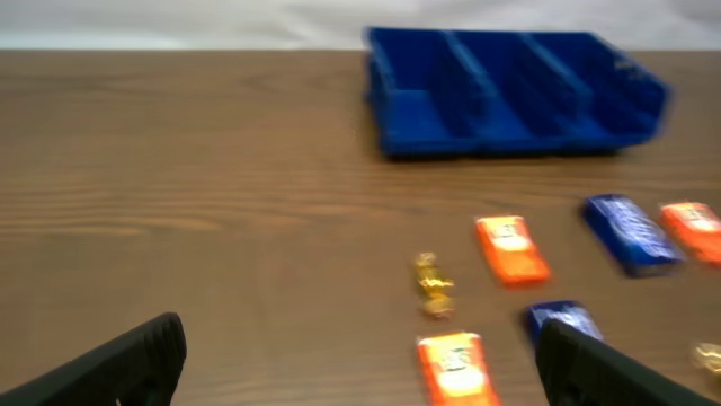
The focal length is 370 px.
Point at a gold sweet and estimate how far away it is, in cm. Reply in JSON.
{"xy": [430, 285], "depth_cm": 27.5}
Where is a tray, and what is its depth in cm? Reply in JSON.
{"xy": [496, 140], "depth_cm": 36.6}
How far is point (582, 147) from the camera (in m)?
0.391
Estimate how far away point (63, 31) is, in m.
0.486
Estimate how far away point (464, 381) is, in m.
0.232
